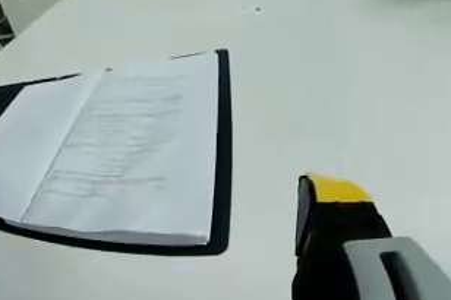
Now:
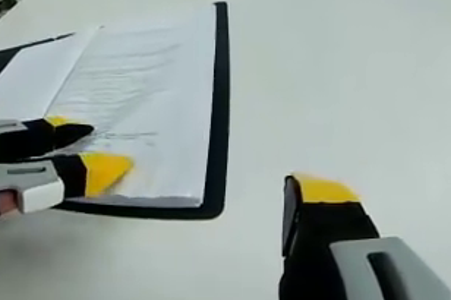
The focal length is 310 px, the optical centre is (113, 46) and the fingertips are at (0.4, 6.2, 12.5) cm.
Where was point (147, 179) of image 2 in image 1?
[156, 220]
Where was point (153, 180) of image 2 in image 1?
[162, 221]
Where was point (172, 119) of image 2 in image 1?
[178, 164]
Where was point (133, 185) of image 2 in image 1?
[144, 225]
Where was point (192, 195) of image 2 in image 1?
[200, 234]
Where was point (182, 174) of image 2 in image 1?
[189, 216]
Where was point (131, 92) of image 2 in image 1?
[138, 137]
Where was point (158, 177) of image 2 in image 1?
[167, 218]
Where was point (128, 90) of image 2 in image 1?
[135, 134]
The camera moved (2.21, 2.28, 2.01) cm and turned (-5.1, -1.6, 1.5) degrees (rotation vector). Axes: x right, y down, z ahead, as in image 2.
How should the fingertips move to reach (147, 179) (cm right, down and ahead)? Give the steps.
Same point in image 1: (156, 220)
Lens distortion: too large to triangulate
Depth by eye ≈ 21.6 cm
Right of the camera ≈ 2.5 cm
Down from the camera ≈ 10.0 cm
From the fingertips = (right, down, depth) − fingertips = (2.5, 10.0, 21.6) − (0.4, 6.2, 12.5) = (2.1, 3.8, 9.1) cm
Between the fingers? no
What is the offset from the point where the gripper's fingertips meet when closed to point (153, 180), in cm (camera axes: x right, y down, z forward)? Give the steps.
Same point in image 1: (162, 221)
Lens distortion: too large to triangulate
Depth by eye ≈ 21.2 cm
Right of the camera ≈ 2.9 cm
Down from the camera ≈ 9.9 cm
From the fingertips = (right, down, depth) − fingertips = (2.9, 9.9, 21.2) − (0.4, 6.2, 12.5) = (2.5, 3.7, 8.7) cm
Between the fingers? no
